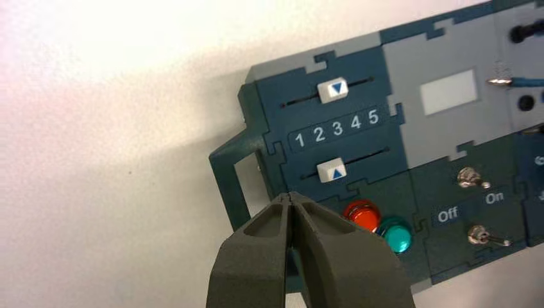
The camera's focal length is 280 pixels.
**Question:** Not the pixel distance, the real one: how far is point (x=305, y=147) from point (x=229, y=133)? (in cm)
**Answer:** 10.4

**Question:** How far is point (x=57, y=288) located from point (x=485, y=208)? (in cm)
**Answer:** 41.6

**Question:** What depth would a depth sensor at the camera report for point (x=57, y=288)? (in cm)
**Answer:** 27.9

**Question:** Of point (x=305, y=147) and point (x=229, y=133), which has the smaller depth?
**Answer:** point (x=305, y=147)

